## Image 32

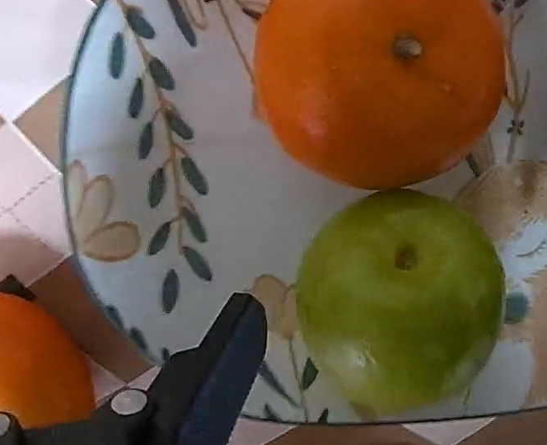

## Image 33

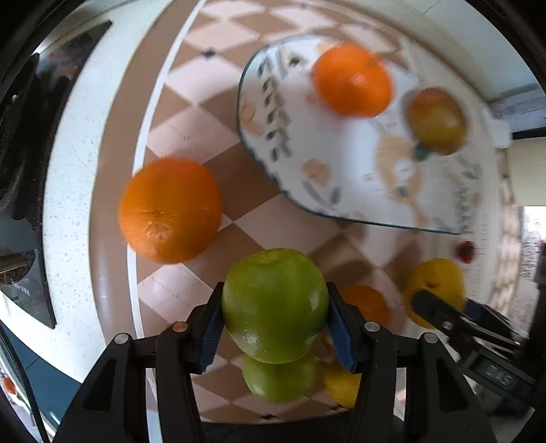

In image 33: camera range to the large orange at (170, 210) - 9.3 centimeters
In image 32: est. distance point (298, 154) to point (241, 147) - 3.7 centimeters
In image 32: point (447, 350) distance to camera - 10.3 centimeters
